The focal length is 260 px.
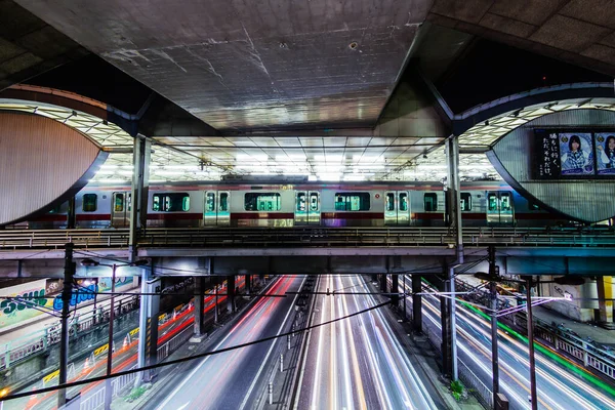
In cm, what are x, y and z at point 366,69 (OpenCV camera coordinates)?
(227, -522, 1011)

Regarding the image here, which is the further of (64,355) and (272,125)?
(272,125)

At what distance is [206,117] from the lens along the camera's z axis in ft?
47.8

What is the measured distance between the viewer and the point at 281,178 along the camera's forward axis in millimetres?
18547

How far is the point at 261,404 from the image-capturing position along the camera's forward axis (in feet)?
40.9

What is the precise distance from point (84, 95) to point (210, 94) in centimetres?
802

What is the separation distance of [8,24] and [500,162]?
909 inches

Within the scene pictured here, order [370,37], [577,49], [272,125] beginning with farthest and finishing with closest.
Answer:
1. [272,125]
2. [370,37]
3. [577,49]

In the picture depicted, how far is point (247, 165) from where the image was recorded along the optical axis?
85.7 ft

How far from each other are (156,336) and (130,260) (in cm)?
494

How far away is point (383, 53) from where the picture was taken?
916cm

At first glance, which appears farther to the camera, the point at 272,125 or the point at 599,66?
the point at 272,125

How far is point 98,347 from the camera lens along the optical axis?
1827 centimetres

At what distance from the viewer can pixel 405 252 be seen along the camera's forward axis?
13.3 m

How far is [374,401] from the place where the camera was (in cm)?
1271

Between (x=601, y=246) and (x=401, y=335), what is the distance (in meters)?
13.4

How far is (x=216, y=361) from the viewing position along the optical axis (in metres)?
16.9

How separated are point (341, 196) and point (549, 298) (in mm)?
12260

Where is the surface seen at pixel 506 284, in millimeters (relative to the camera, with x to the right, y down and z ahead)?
(20884, 8321, 27531)

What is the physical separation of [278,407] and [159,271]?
357 inches

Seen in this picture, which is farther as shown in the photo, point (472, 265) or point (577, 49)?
point (472, 265)

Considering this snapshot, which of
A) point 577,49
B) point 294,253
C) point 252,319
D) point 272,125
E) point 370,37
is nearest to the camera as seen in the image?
point 577,49

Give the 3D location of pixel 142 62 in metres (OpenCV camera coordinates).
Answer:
(-5.85, -5.09, 9.35)
